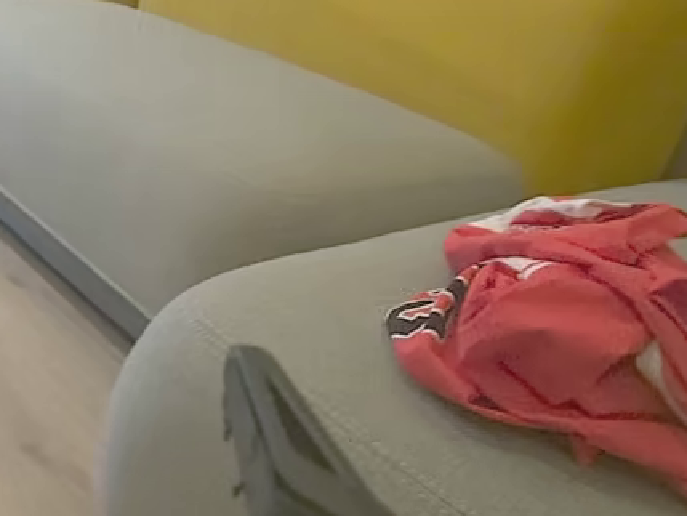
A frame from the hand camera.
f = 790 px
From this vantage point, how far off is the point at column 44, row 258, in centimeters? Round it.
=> Roughly 119 centimeters
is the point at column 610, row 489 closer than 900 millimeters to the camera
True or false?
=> True
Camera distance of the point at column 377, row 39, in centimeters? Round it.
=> Roughly 145 centimeters
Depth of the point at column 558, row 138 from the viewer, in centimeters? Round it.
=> Roughly 129 centimeters
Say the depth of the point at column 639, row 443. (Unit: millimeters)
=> Roughly 487 millimeters
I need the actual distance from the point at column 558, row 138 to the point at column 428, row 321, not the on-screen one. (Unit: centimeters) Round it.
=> Roughly 81 centimeters
